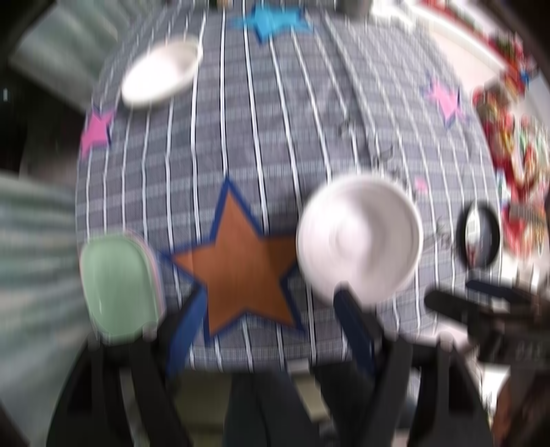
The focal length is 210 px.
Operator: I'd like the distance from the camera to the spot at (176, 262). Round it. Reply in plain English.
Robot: The spot at (176, 262) lies at roughly 22 centimeters from the camera.
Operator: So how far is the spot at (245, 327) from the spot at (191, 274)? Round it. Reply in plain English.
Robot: The direct distance between the spot at (245, 327) and the spot at (191, 274) works out to 8 centimeters.
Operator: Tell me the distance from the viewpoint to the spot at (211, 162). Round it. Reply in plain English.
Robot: Looking through the camera, the spot at (211, 162) is about 22 centimeters away.
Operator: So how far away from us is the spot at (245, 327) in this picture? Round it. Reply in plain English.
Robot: From the look of it, the spot at (245, 327) is 21 centimeters from the camera.
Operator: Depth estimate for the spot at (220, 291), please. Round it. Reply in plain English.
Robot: The z-distance from the camera to the spot at (220, 291) is 22 centimeters.
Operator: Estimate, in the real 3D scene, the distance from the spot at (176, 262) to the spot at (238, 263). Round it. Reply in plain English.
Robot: The spot at (176, 262) and the spot at (238, 263) sit about 7 centimeters from each other.
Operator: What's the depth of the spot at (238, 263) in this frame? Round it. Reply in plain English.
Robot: Looking through the camera, the spot at (238, 263) is about 22 centimeters away.
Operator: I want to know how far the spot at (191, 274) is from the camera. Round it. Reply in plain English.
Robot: The picture puts the spot at (191, 274) at a depth of 22 centimeters.
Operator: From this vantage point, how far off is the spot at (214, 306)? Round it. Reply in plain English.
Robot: From the viewpoint of this photo, the spot at (214, 306) is 21 centimeters away.
